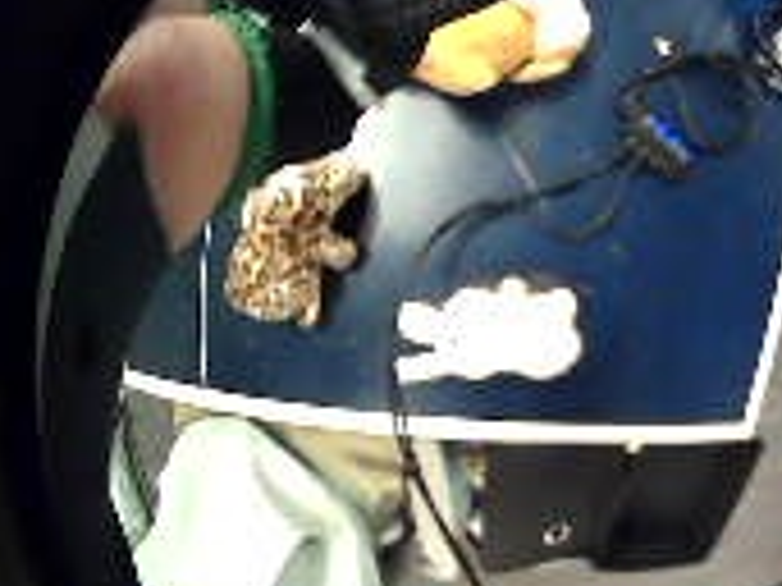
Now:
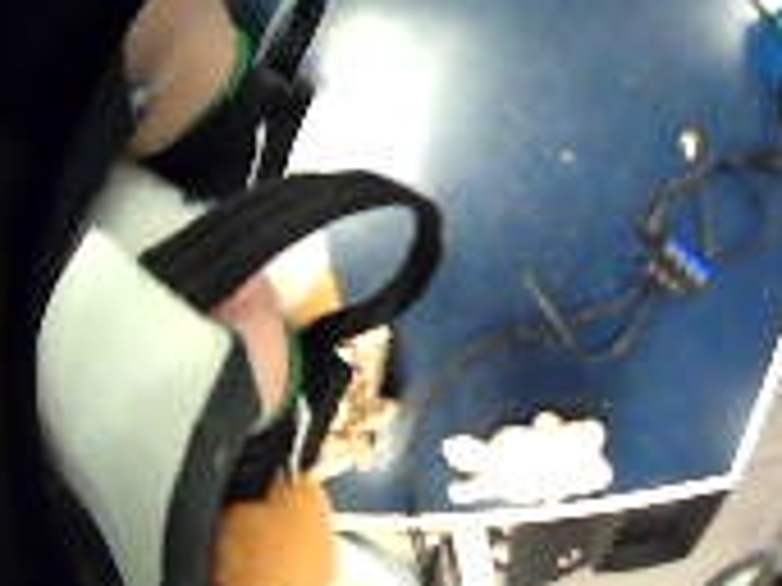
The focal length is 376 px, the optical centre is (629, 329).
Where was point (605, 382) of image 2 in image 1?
[586, 267]
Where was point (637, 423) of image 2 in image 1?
[625, 329]
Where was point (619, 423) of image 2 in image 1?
[603, 321]
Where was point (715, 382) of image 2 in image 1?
[714, 289]
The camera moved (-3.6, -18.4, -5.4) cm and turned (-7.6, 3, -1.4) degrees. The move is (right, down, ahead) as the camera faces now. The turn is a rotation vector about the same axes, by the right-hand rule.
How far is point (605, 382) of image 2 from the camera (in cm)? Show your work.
In image 1: (586, 267)
Lens distortion: small
Corrected for the turn = (586, 267) rotated by (7.6, -3, 1.4) degrees = (566, 212)
Disparity in y = 212 - 382 = -170 px
Pixels from centre = 212 - 329 = -117 px
Depth = (focal length * move down - pixels from centre * move ahead) / disparity = (376 * (-18.4) - (-117) * (-5.4)) / (-170) = (-6918.4 - 631.8) / (-170) = -7550.2 / (-170) = 44.4 cm
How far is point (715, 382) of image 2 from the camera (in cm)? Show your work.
In image 1: (714, 289)
Lens distortion: small
Corrected for the turn = (714, 289) rotated by (7.6, -3, 1.4) degrees = (697, 240)
Disparity in y = 240 - 382 = -142 px
Pixels from centre = 240 - 329 = -89 px
Depth = (focal length * move down - pixels from centre * move ahead) / disparity = (376 * (-18.4) - (-89) * (-5.4)) / (-142) = (-6918.4 - 480.6) / (-142) = -7399 / (-142) = 52.1 cm
